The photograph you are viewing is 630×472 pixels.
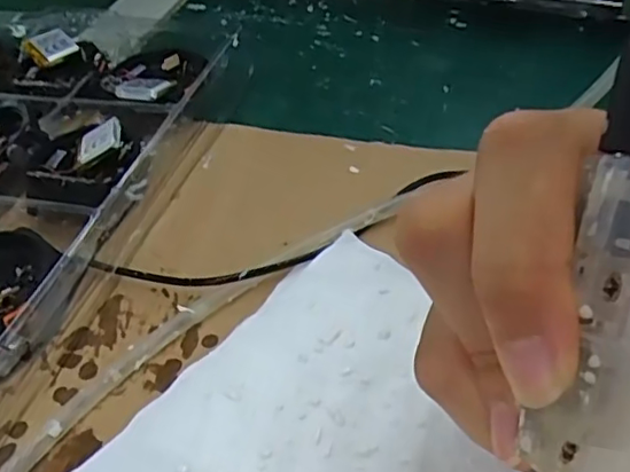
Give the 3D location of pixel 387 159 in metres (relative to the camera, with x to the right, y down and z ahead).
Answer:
(0.033, -0.035, 0.299)

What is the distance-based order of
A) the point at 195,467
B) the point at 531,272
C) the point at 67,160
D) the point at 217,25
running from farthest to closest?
the point at 217,25
the point at 67,160
the point at 195,467
the point at 531,272

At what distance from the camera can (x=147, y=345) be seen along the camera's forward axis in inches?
8.68

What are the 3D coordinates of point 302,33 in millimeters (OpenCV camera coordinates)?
(-8, -121, 394)

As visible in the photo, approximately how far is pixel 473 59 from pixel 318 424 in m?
0.247

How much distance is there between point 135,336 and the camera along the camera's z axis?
0.231 meters

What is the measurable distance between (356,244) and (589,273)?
149 mm

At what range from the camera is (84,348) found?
22.6 centimetres

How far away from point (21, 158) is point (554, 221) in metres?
0.237

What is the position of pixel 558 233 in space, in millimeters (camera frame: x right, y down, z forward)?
(38, 0, 105)

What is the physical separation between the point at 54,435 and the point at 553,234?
0.529ft

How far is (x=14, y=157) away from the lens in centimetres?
27.4

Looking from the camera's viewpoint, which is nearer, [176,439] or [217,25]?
[176,439]

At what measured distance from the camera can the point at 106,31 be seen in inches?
14.21

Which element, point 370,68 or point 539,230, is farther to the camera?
point 370,68

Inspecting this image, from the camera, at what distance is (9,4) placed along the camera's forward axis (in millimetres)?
542

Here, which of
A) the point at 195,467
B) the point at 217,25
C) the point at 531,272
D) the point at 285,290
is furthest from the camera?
the point at 217,25

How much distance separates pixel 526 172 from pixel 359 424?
0.377 ft

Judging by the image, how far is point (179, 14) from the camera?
422 mm

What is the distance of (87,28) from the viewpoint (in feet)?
1.187

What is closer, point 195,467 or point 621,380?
point 621,380

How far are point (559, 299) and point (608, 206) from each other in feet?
0.055

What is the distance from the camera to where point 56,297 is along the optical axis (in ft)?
0.748
